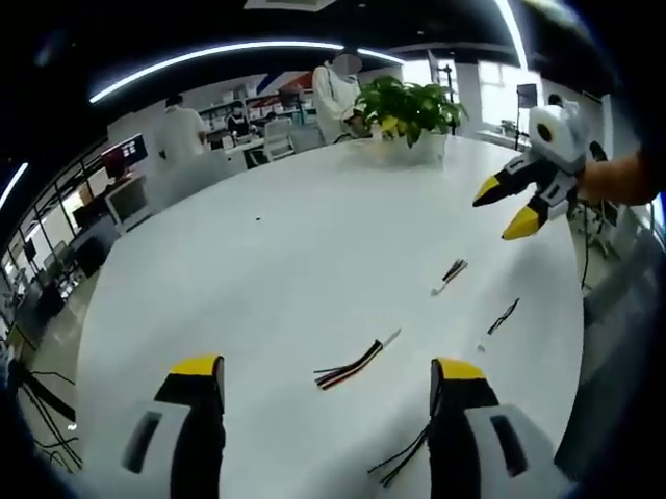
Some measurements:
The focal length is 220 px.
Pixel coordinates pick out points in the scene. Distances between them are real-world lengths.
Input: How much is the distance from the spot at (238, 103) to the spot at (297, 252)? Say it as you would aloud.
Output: five hundred seventy-six centimetres
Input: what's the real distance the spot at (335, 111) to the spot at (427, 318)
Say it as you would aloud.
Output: one hundred forty-six centimetres
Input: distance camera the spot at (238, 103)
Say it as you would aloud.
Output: four hundred four centimetres
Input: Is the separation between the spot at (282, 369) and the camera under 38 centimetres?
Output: yes
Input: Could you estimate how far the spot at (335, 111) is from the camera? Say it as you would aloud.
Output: one hundred twenty-two centimetres
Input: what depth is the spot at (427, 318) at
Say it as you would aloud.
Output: twenty centimetres
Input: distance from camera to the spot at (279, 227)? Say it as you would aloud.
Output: forty centimetres
